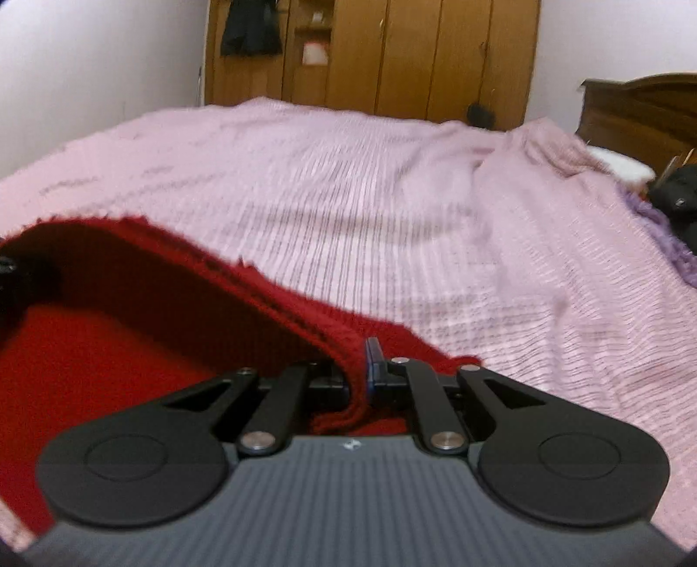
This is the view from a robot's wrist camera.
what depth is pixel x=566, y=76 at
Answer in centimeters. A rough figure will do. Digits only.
172
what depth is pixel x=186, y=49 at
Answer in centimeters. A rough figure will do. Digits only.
244
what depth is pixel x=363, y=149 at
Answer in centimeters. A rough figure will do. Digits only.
61
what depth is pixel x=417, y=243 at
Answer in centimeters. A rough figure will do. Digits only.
30
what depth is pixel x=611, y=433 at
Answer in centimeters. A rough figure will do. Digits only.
5
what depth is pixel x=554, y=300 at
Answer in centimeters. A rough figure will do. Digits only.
24
